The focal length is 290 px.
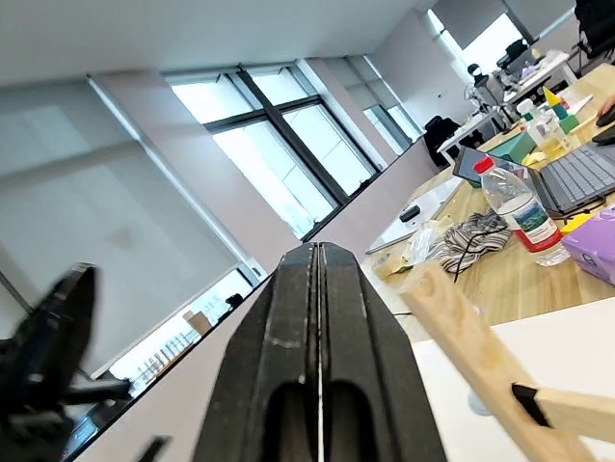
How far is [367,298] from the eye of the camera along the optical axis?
6.7 centimetres

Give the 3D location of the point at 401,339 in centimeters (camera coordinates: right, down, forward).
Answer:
(2.0, 2.3, 6.0)

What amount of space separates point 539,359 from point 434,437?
1.420ft

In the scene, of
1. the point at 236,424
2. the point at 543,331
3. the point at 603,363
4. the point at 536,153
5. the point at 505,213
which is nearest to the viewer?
the point at 236,424

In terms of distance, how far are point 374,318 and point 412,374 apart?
1.3 cm

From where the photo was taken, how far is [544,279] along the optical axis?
19.57 inches

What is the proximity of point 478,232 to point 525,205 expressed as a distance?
0.280 metres

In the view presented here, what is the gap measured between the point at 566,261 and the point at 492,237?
221 millimetres

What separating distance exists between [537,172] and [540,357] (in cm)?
70.9

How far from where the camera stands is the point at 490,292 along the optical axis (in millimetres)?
569

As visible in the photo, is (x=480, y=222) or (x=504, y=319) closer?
(x=504, y=319)

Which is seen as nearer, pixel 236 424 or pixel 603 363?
pixel 236 424

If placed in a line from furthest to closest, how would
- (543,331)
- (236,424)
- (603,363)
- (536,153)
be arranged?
(536,153) → (543,331) → (603,363) → (236,424)

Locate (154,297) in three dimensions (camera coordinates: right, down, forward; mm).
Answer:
(-1067, 466, 2064)

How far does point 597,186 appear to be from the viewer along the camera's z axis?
1.927ft

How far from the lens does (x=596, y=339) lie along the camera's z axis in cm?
32.7

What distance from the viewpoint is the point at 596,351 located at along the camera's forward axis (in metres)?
0.316

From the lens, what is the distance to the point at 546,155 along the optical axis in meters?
0.922

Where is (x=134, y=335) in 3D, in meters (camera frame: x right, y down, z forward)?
(-1.119, 0.675, 1.910)

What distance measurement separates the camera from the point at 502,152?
106.5cm

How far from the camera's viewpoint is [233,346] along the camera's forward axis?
61mm

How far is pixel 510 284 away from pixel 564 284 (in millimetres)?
97

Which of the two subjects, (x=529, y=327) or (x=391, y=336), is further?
(x=529, y=327)
